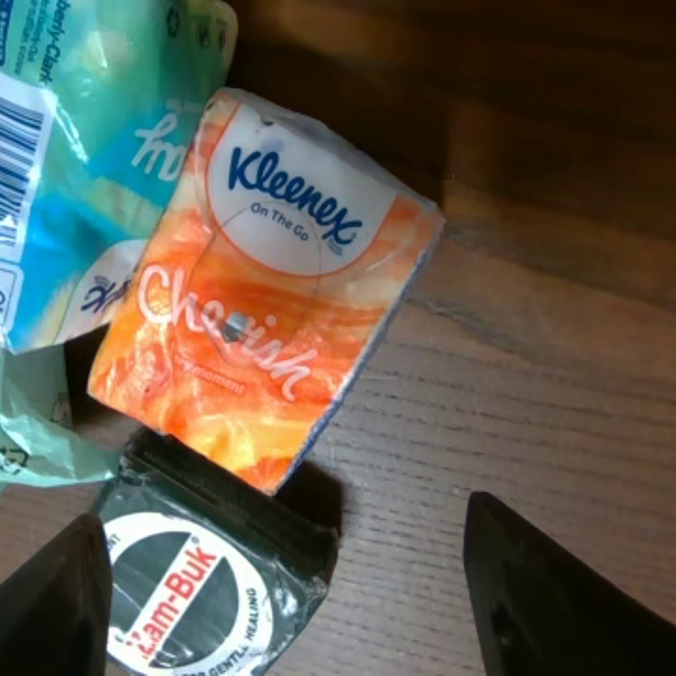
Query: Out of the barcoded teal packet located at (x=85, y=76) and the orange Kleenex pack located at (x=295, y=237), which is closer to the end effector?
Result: The orange Kleenex pack
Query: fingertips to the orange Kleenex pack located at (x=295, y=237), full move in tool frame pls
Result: 5 mm right, 39 mm up, 46 mm forward
